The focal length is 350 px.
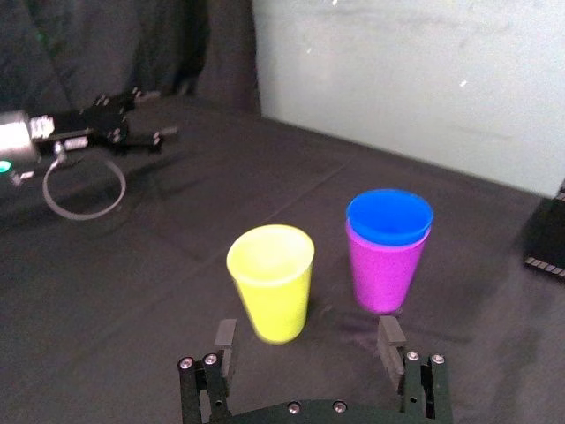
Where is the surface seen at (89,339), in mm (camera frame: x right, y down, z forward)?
(-175, 109, 307)

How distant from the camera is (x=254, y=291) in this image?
0.242 metres

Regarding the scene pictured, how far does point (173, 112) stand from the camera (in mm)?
783

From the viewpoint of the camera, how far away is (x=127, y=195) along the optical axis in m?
0.504

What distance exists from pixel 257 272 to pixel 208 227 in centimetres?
15.9

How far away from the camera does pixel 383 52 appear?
75.9cm

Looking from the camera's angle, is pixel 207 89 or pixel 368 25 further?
pixel 207 89

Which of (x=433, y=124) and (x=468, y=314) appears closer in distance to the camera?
(x=468, y=314)

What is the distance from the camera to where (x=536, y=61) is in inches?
22.73

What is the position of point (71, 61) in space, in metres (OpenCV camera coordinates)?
(-0.458, -0.333, 0.734)

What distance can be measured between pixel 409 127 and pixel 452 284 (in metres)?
0.558

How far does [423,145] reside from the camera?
0.792 meters

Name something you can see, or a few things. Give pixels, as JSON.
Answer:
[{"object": "yellow-green cup", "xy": [271, 277]}]

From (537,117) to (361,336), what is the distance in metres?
0.573

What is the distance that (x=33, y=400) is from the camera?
0.872 feet

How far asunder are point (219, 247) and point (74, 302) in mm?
153

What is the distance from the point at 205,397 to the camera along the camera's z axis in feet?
0.837

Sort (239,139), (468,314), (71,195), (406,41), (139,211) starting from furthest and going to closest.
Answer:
(406,41) > (239,139) > (71,195) > (139,211) > (468,314)
